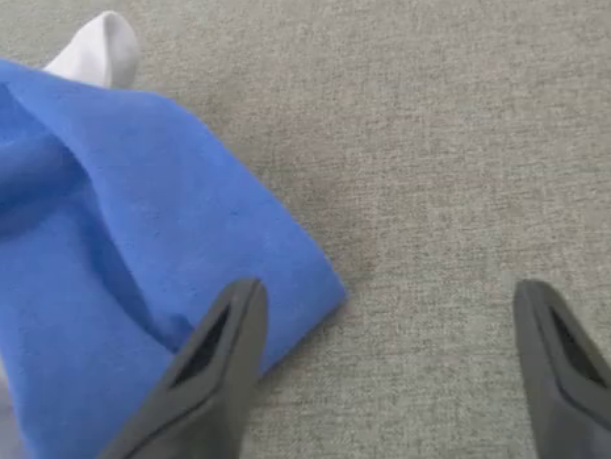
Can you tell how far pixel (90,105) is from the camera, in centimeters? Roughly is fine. 17 cm
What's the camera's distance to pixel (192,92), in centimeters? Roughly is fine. 26 cm
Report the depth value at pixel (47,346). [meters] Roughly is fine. 0.15 m
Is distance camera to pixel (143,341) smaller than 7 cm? No
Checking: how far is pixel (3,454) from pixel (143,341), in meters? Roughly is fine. 0.04 m
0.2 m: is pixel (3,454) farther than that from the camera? No
